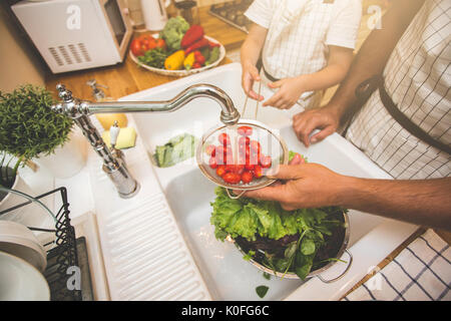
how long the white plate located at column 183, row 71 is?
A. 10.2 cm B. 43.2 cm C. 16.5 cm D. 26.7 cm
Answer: D
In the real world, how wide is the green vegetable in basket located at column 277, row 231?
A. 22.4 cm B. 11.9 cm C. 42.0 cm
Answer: A
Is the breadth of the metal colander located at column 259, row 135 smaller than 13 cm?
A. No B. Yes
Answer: A
